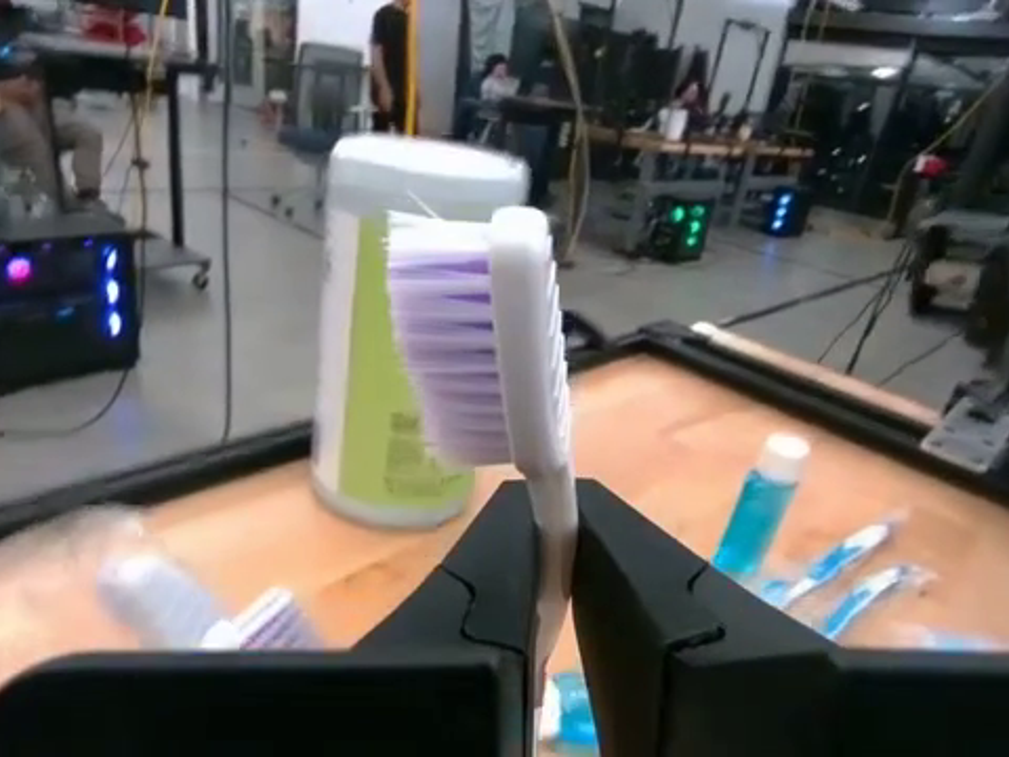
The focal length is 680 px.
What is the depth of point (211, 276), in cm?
342.5
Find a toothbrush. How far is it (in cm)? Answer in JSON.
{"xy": [471, 287], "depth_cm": 8.0}
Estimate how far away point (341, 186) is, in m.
0.347
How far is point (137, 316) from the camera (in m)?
2.414
